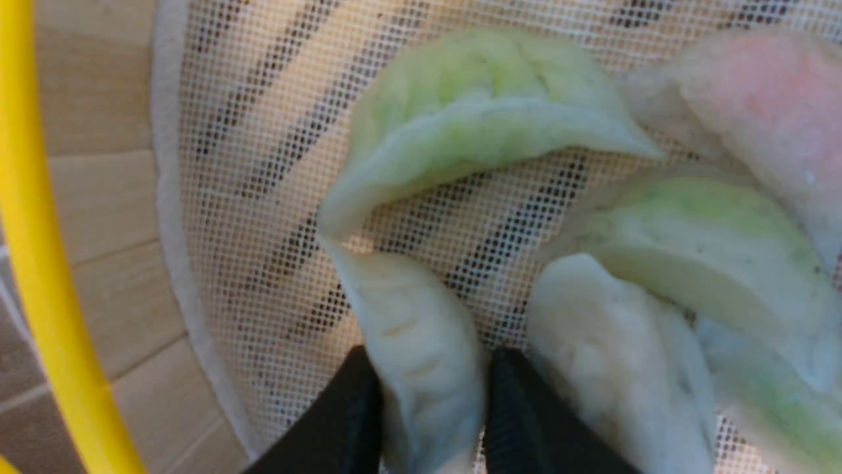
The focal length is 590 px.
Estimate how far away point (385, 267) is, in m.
0.104
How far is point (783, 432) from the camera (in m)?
0.096
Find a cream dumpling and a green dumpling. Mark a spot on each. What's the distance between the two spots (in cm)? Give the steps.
Cream dumpling: pixel (411, 322), depth ≈ 9.8 cm
Green dumpling: pixel (460, 111), depth ≈ 8.8 cm
Gap across the image ≈ 3.4 cm
Depth gap = 9.8 - 8.8 = 1.0 cm
Total distance = √(gap across the image² + depth gap²) = √(3.4² + 1.0²) = 3.5 cm
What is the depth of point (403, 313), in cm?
9.9
